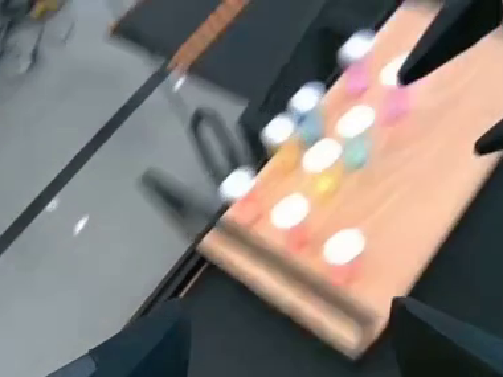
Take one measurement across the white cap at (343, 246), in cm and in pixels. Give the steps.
Actual size ≈ 3.8 cm
Edges: (323, 257), (363, 237)
Size in pixels = √((363 − 323)² + (257 − 237)²) = 45 px
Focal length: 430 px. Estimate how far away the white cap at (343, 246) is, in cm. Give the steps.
Depth = focal length × actual size ÷ size in pixels = 430 × 3.8 ÷ 45 = 36.3 cm
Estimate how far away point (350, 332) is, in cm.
38.5
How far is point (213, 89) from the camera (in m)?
1.78
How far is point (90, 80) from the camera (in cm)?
196.3
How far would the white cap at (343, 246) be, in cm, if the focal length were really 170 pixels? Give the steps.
Depth = focal length × actual size ÷ size in pixels = 170 × 3.8 ÷ 45 = 14.4 cm
